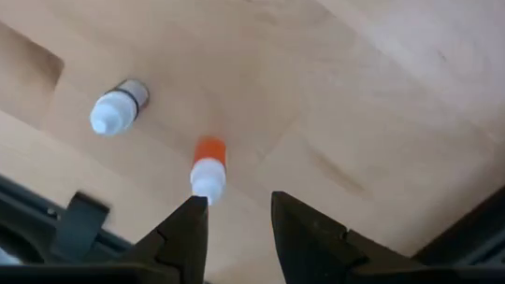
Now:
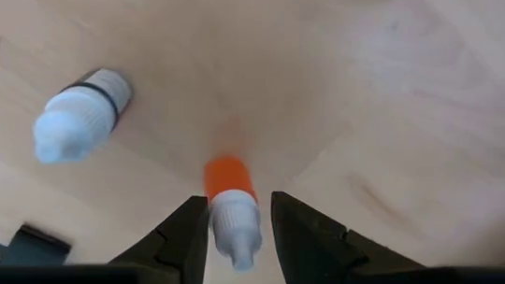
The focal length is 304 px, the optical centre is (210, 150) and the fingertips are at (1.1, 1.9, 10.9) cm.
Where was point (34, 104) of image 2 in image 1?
[86, 105]
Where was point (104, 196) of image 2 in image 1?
[131, 169]
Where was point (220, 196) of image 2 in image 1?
[200, 163]
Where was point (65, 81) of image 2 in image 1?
[107, 89]
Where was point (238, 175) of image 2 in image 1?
[219, 148]
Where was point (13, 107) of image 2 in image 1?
[73, 107]
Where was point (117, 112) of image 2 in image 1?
[138, 108]
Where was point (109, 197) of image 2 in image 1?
[135, 170]
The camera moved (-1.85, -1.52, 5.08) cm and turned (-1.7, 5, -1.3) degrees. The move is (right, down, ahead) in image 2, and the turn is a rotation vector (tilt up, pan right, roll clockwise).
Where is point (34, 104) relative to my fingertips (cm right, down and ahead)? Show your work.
In image 1: (86, 105)
Lens distortion: small
Corrected for the turn = (86, 105) rotated by (1.7, -5, 1.3) degrees = (54, 90)
Disparity in x = 54 - 34 = 20 px
Pixels from centre = 54 - 210 = -156 px
Depth = (focal length * move right - pixels from centre * move ahead) / disparity = (304 * (-1.85) - (-156) * 5.08) / 20 = (-562.4 - (-792.48)) / 20 = 230.08 / 20 = 11.5 cm
Right of the camera ≈ -6.8 cm
Down from the camera ≈ -1.8 cm
Offset = (right, down, depth) - fingertips = (-6.8, -1.8, 11.5) - (1.1, 1.9, 10.9) = (-7.9, -3.7, 0.6) cm
If I closed now, would that point be between the fingertips? no
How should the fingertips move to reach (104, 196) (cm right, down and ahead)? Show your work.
In image 1: (131, 169)
Lens distortion: small
Corrected for the turn = (131, 169) rotated by (1.7, -5, 1.3) degrees = (102, 158)
Disparity in y = 158 - 196 = -38 px
Pixels from centre = 158 - 150 = 8 px
Depth = (focal length * move down - pixels from centre * move ahead) / disparity = (304 * (-1.52) - 8 * 5.08) / (-38) = (-462.08 - 40.64) / (-38) = -502.72 / (-38) = 13.2 cm
Right of the camera = (x - centre x) * depth / focal length = (104 - 210) * 13.2 / 304 = -4.6 cm
Down from the camera = (y - centre y) * depth / focal length = (196 - 150) * 13.2 / 304 = 2.0 cm
Offset = (right, down, depth) - fingertips = (-4.6, 2.0, 13.2) - (1.1, 1.9, 10.9) = (-5.7, 0.1, 2.3) cm
If I closed now, would that point be between the fingertips? no
